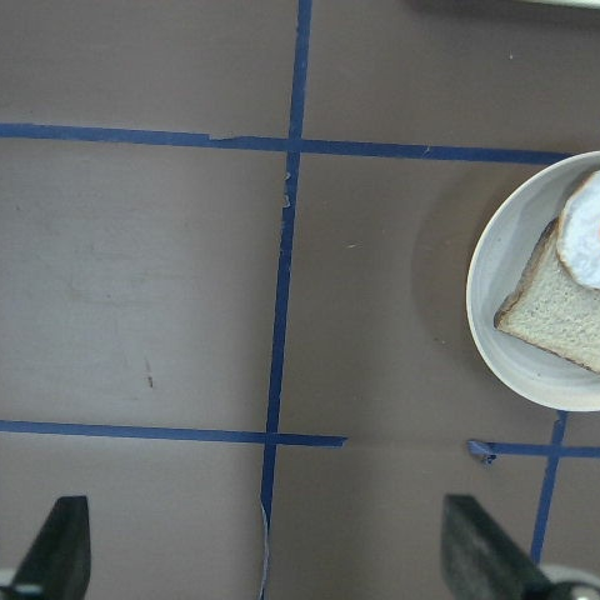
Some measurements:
Gripper-to-bread alignment offset, please. Reply in plain English.

Move the gripper 25 cm right and 1 cm up.

From the wrist camera, does the plate @ column 544, row 378 show up left or right of the gripper? Reply in plain English.

Right for the plate @ column 544, row 378.

How far should the end effector advance along its axis to be level with the plate @ column 544, row 378? Reply in plain English.

Close to 31 cm.

